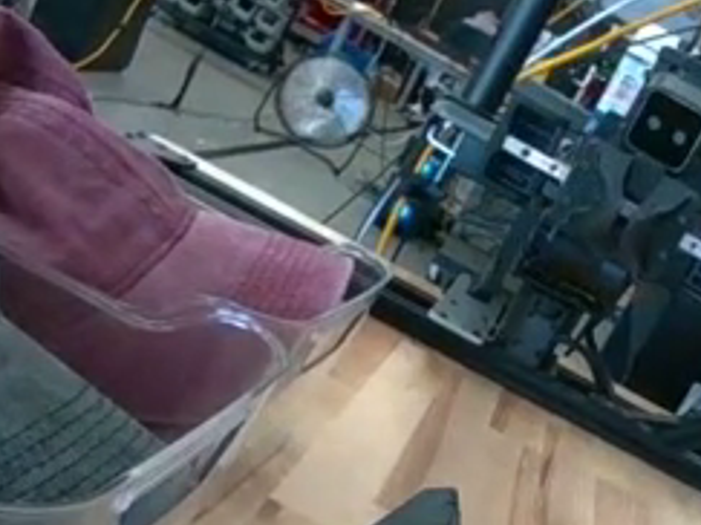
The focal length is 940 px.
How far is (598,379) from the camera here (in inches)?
24.82

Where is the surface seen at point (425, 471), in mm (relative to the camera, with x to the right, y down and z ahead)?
(36, 100, 446)

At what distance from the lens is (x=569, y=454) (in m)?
0.522

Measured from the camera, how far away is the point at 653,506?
1.660 feet

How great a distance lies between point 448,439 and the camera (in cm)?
48.2

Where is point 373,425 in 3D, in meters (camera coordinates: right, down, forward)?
(0.012, 0.081, 0.467)

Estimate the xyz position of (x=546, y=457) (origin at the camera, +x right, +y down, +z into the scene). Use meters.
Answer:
(0.108, 0.108, 0.506)

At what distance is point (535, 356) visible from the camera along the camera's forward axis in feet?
2.051

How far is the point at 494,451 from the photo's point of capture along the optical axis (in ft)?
1.613

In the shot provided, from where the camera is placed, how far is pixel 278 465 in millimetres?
405

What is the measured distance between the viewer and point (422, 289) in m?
0.646

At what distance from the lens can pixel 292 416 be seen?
44.5 cm
